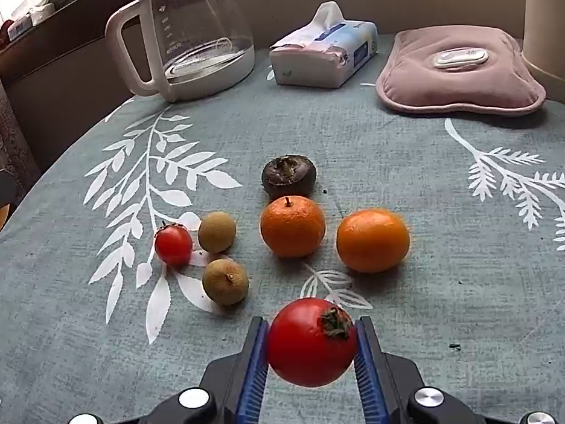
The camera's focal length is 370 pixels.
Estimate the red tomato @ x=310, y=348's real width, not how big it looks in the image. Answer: 3 cm
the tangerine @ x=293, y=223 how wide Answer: 4 cm
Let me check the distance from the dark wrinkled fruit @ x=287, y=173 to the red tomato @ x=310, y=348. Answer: 18 cm
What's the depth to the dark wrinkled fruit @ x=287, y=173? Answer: 27 cm
